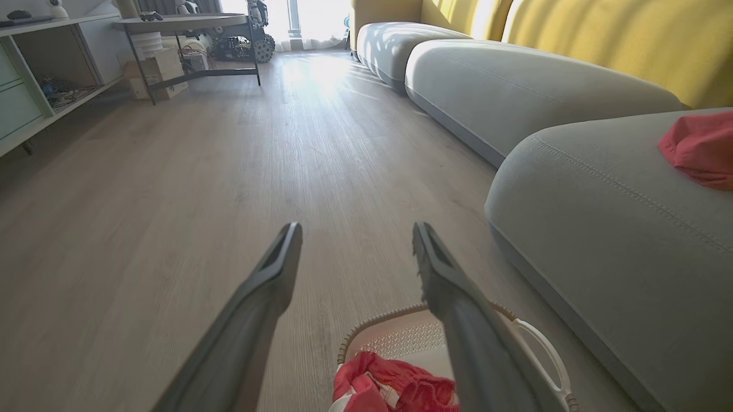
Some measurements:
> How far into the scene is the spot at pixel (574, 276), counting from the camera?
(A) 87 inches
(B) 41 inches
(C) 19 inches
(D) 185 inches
(C) 19 inches
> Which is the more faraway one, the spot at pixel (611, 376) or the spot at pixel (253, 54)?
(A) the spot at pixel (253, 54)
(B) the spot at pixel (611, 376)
(A) the spot at pixel (253, 54)
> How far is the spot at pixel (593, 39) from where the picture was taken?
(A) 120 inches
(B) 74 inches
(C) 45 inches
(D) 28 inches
(C) 45 inches
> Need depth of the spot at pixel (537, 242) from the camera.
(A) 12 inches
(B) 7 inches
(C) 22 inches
(C) 22 inches
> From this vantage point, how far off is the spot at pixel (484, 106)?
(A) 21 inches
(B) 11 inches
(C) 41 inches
(C) 41 inches
